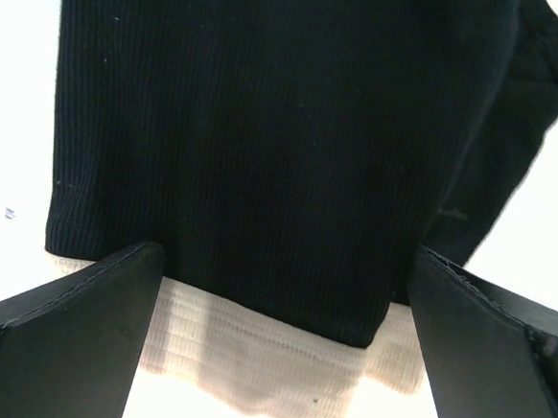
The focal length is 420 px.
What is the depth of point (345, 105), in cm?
12.7
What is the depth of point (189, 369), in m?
0.153
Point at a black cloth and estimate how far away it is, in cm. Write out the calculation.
Location: (276, 94)
Opposite edges: (56, 131), (463, 160)
Size in the image = √((463 - 56)² + (160 - 131)²) = 408 px
Actual size ≈ 12.8 cm
Distance = focal length · actual size / size in the image = 420 · 12.8 / 408 = 13.2 cm
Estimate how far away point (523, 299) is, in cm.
9.3
